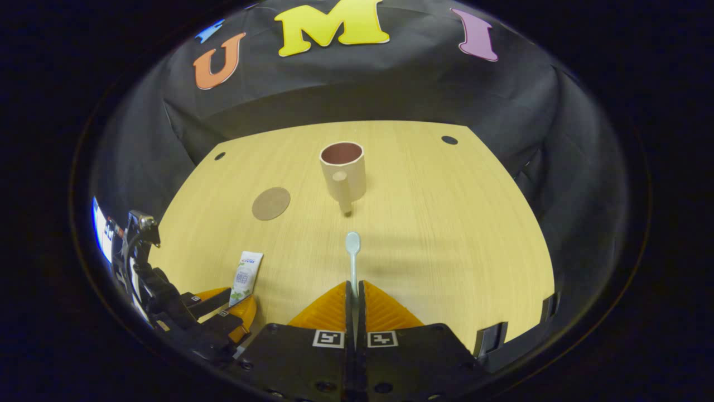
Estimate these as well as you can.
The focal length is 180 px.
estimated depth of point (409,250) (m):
0.271
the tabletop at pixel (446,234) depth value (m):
0.283
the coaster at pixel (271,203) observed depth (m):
0.356
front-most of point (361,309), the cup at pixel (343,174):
point (361,309)
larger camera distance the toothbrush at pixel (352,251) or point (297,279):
point (297,279)
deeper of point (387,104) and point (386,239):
point (387,104)
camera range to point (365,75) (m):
0.414
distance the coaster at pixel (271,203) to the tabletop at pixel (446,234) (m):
0.354
